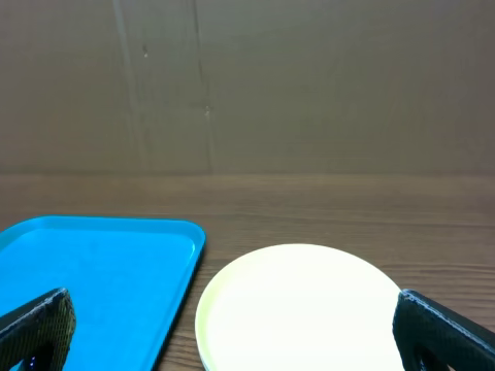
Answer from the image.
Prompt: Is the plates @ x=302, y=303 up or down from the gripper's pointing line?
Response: down

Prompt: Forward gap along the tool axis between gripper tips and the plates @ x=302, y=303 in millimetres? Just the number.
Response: 176

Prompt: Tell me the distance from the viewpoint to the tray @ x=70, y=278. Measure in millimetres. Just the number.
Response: 395

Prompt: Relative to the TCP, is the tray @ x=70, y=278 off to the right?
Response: no

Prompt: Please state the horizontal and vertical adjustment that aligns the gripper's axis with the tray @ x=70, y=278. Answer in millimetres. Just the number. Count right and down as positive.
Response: (-193, 195)

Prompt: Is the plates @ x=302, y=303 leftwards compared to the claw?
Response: no

